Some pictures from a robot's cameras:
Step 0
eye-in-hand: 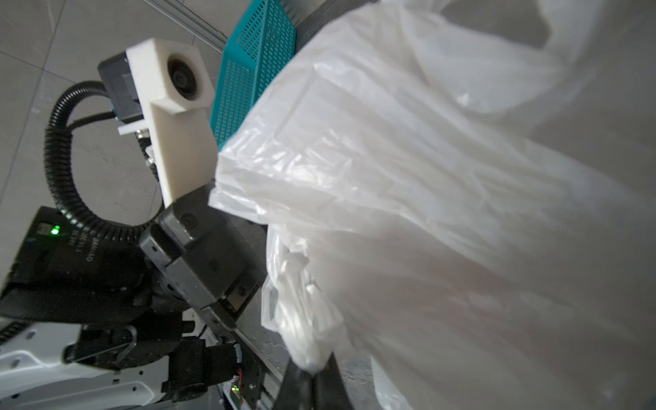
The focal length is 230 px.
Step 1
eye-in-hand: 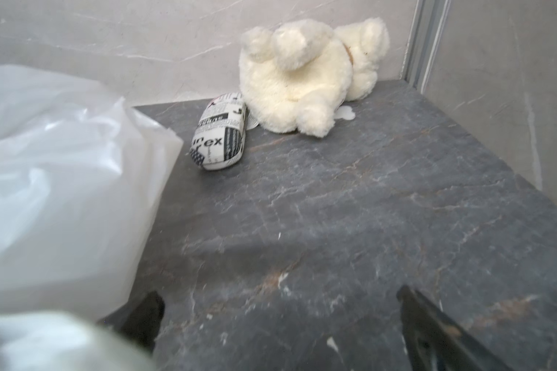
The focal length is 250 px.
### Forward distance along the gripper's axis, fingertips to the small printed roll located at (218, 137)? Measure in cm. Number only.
20.1

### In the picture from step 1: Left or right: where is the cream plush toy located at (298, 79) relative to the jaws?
right

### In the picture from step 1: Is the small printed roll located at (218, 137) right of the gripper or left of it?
left

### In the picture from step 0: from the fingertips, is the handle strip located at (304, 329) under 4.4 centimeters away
yes

